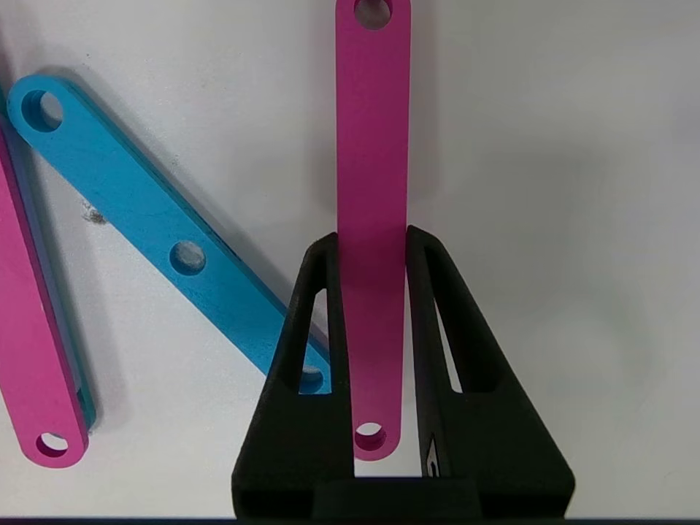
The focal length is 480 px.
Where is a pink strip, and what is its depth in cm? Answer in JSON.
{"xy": [371, 51], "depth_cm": 11.1}
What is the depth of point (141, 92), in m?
0.123
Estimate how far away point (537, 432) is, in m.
0.079
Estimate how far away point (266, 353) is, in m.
0.142
